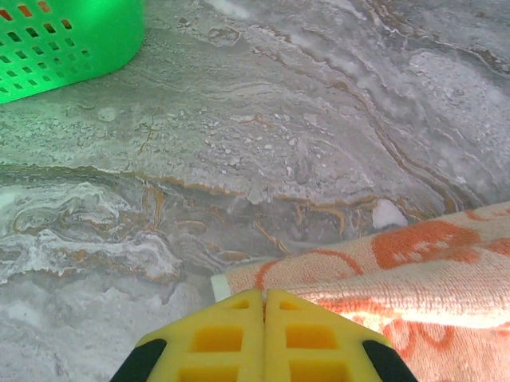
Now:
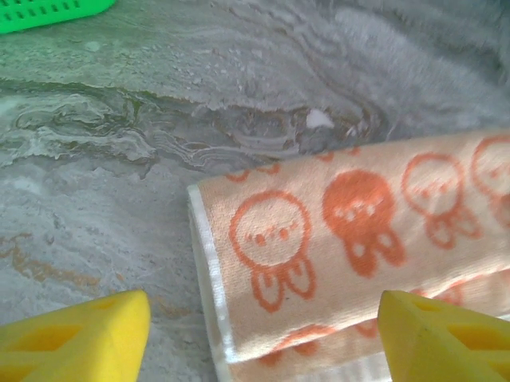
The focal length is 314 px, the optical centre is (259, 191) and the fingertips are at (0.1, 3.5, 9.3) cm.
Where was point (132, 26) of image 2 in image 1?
[156, 85]
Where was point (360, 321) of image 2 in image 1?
out of view
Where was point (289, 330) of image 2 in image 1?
out of view
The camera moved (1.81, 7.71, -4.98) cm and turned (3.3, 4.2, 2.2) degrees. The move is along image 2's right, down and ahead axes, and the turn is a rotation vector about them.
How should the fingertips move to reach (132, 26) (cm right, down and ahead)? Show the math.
Match in image 1: (156, 85)
Lens distortion: small
Corrected for the turn = (156, 85) rotated by (-3.3, -4.2, -2.2) degrees = (128, 107)
Parallax in y = 107 - 26 = 81 px
Pixels from centre = 107 - 191 = -84 px
Depth = (focal length * move down - pixels from centre * move ahead) / parallax = (314 * 7.71 - (-84) * (-4.98)) / 81 = (2420.94 - 418.32) / 81 = 2002.62 / 81 = 24.7 cm
Right of the camera ~ -10.1 cm
Down from the camera ~ -13.1 cm
Offset = (right, down, depth) - fingertips = (-10.1, -13.1, 24.7) - (0.1, 3.5, 9.3) = (-10.2, -16.6, 15.4) cm
Would the fingertips close on that exact spot? no
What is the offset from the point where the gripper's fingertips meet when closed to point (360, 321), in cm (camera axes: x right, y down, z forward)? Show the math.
Match in image 1: out of view, so can't triangulate
Depth by eye ~ 17.1 cm
Right of the camera = (x - centre x) * depth / focal length = (360 - 259) * 17.1 / 314 = 5.5 cm
Down from the camera = (y - centre y) * depth / focal length = (321 - 191) * 17.1 / 314 = 7.1 cm
Offset = (right, down, depth) - fingertips = (5.5, 7.1, 17.1) - (0.1, 3.5, 9.3) = (5.4, 3.6, 7.8) cm
Would the fingertips close on that exact spot? no
